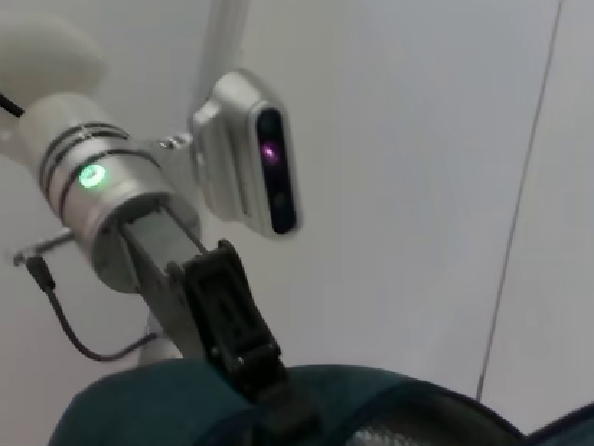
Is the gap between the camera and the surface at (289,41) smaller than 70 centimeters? no
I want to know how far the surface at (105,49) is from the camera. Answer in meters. about 1.481 meters
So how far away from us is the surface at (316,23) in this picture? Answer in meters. about 1.096 meters
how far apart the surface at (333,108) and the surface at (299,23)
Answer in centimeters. about 17.6 centimeters
